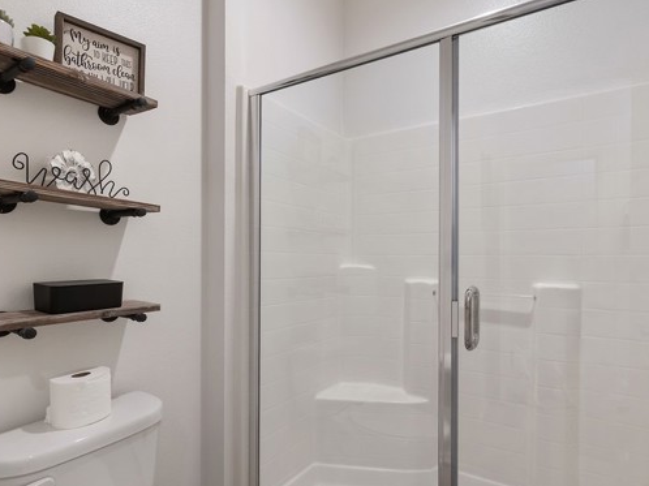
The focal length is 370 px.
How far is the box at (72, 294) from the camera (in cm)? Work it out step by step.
Edges: (33, 298), (123, 294)
Actual size: about 25.7 cm
Size in the image = sqrt((123 - 33)^2 + (298 - 294)^2) = 90 px
Depth = focal length * actual size / size in the image = 370 * 25.7 / 90 = 105.7 cm
